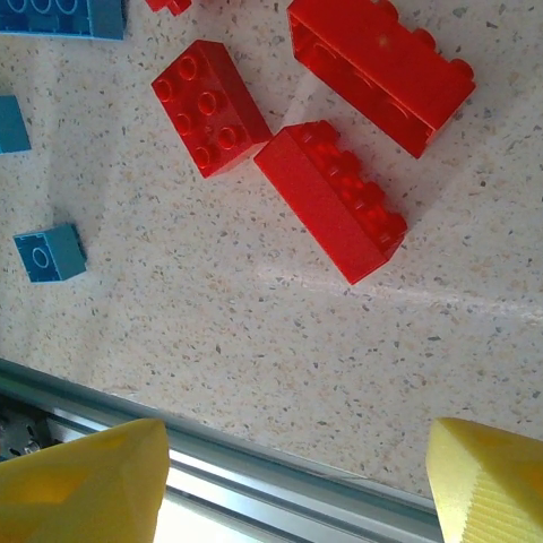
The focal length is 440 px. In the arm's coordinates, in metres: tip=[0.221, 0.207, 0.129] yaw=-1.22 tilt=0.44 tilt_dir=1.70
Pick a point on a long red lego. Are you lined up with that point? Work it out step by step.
Long red lego: at (315, 175)
Going straight down, the gripper lands at: (409, 265)
Gap right in the picture ≈ -0.033 m
Gap up in the picture ≈ 0.042 m
Picture right, in the arm's axes = (cos(yaw), sin(yaw)) = (cos(-1.22), sin(-1.22)) = (0.344, -0.939)
Picture up, in the arm's axes = (-sin(yaw), cos(yaw)) = (0.939, 0.344)
Move = gap right * picture right + gap up * picture up = -0.033 * (0.344, -0.939) + 0.042 * (0.939, 0.344) = (0.028, 0.045) m
Target = tip + move = (0.221, 0.207) + (0.028, 0.045) = (0.249, 0.252) m
Length of the move = sqrt(0.028^2 + 0.045^2) = 0.053 m
Lined up (within 0.02 m)? 0.053 >= 0.02, so no
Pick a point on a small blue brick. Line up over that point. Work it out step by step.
Small blue brick: at (53, 255)
Going straight down, the gripper lands at: (409, 265)
Gap right in the picture ≈ -0.202 m
Gap up in the picture ≈ -0.013 m (measured in the arm's xy plane; from this camera angle, the point appears above the landing spot)
Picture right, in the arm's axes = (cos(yaw), sin(yaw)) = (cos(-1.22), sin(-1.22)) = (0.344, -0.939)
Picture up, in the arm's axes = (-sin(yaw), cos(yaw)) = (0.939, 0.344)
Move = gap right * picture right + gap up * picture up = -0.202 * (0.344, -0.939) + (-0.013) * (0.939, 0.344) = (-0.082, 0.185) m
Target = tip + move = (0.221, 0.207) + (-0.082, 0.185) = (0.139, 0.392) m
Length of the move = sqrt((-0.082)^2 + 0.185^2) = 0.202 m
Already lined up (within 0.02 m)? 0.202 >= 0.02, so no
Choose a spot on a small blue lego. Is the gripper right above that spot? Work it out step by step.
Small blue lego: at (98, 19)
Going straight down, the gripper lands at: (409, 265)
Gap right in the picture ≈ -0.139 m
Gap up in the picture ≈ 0.104 m
Picture right, in the arm's axes = (cos(yaw), sin(yaw)) = (cos(-1.22), sin(-1.22)) = (0.344, -0.939)
Picture up, in the arm's axes = (-sin(yaw), cos(yaw)) = (0.939, 0.344)
Move = gap right * picture right + gap up * picture up = -0.139 * (0.344, -0.939) + 0.104 * (0.939, 0.344) = (0.050, 0.166) m
Target = tip + move = (0.221, 0.207) + (0.050, 0.166) = (0.271, 0.373) m
Length of the move = sqrt(0.050^2 + 0.166^2) = 0.173 m
Lined up (within 0.02 m)? 0.173 >= 0.02, so no
